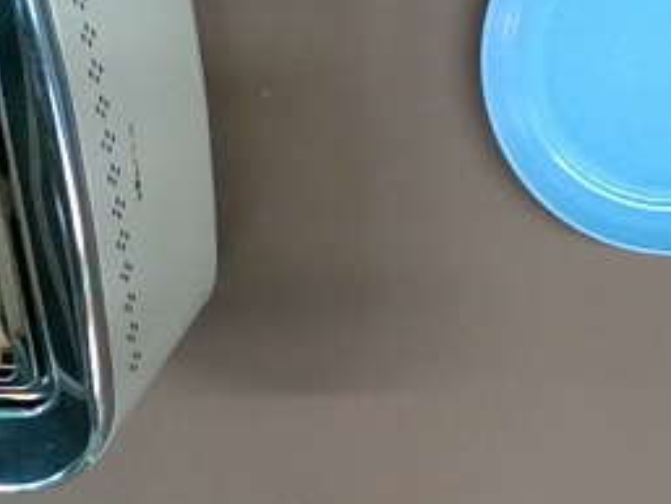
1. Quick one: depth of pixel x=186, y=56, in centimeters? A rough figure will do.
about 49 centimeters
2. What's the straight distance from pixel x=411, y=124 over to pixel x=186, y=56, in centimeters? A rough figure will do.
about 12 centimeters
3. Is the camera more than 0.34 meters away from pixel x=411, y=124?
yes
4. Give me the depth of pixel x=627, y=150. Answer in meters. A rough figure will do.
about 0.50 meters
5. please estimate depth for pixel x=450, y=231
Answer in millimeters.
about 542 millimeters
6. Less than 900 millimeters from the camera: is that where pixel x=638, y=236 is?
yes
